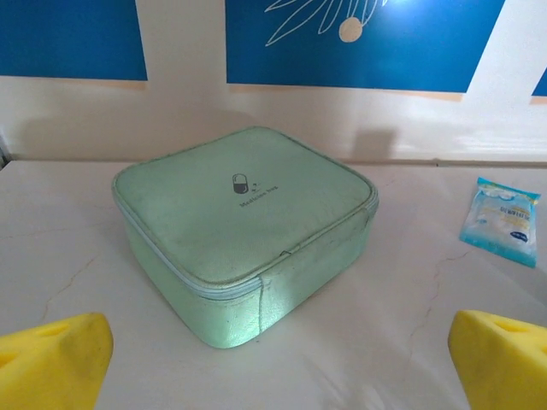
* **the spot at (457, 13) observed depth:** 50.6 cm
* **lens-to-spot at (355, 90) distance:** 56.5 cm
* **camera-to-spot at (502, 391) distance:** 7.4 cm
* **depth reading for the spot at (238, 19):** 48.5 cm
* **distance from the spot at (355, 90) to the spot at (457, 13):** 18.2 cm
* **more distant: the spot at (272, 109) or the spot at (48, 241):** the spot at (272, 109)
